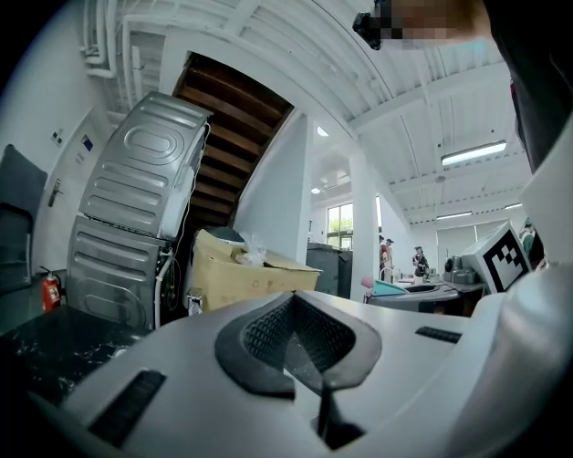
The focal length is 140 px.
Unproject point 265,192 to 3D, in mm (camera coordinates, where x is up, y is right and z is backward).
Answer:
(446, -259, -1614)

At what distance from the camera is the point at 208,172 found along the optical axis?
5.199 feet

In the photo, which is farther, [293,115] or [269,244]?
[293,115]

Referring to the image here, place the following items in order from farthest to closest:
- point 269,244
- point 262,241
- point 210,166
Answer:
1. point 210,166
2. point 269,244
3. point 262,241

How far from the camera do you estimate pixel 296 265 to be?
0.736 meters

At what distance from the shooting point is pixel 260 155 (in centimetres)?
162.2

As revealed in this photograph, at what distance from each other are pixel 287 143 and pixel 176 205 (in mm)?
1343

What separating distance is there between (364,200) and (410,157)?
1.542 m

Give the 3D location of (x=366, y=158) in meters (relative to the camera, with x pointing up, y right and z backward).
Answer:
(0.979, 1.103, -1.617)

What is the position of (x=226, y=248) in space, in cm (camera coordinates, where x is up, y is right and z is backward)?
(-13.0, -39.2, -86.1)

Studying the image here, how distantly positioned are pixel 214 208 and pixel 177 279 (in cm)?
127.9

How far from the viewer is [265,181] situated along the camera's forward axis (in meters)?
1.695

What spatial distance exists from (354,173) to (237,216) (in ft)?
6.436

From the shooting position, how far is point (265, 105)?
3.818 ft

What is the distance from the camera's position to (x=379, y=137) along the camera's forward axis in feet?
5.199

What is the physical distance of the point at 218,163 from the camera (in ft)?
5.120

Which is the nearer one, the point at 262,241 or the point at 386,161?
the point at 262,241

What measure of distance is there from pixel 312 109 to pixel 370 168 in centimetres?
111.9

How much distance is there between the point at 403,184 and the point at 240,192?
334.6 centimetres

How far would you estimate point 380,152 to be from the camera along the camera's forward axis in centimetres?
187.6

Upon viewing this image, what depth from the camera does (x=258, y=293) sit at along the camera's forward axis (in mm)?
504

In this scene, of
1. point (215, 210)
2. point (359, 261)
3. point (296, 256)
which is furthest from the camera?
point (215, 210)

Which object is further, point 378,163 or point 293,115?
point 378,163
